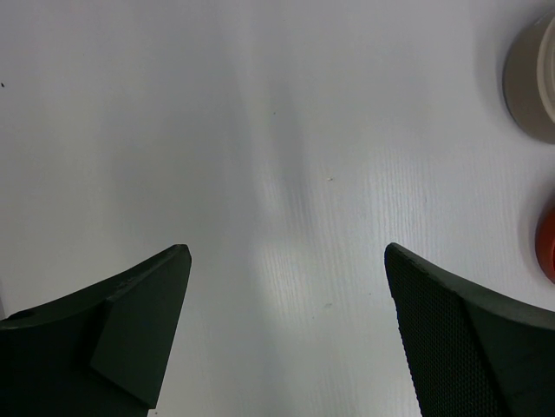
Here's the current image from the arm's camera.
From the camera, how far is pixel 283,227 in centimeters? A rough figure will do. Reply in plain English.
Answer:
Estimated at 28 cm.
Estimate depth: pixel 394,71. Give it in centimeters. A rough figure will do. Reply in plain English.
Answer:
I'd say 28 cm.
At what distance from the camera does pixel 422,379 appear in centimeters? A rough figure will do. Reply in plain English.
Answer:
Roughly 11 cm.
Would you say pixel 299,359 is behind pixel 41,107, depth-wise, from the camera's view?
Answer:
yes
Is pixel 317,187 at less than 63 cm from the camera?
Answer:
yes
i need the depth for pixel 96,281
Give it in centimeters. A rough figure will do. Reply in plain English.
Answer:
It's about 26 cm away.
